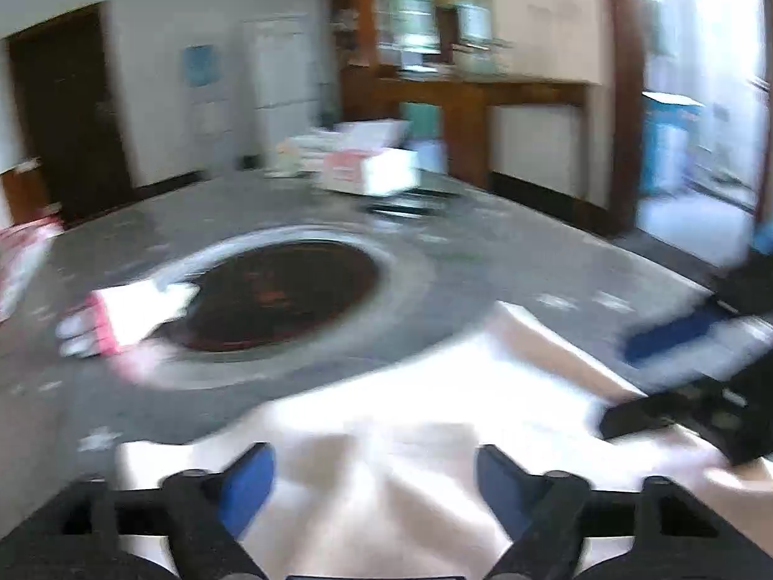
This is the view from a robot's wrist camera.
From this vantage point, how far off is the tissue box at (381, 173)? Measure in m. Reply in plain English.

In camera coordinates, the tissue box at (381, 173) has a depth of 0.624 metres.

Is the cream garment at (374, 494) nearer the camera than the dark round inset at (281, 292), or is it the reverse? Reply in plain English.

From the camera's viewpoint, the closer of the cream garment at (374, 494) and the dark round inset at (281, 292) is the cream garment.

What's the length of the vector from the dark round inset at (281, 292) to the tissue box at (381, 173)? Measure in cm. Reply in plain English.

Measured in 3D, the distance from the dark round inset at (281, 292) to the tissue box at (381, 173) is 28.8 centimetres.

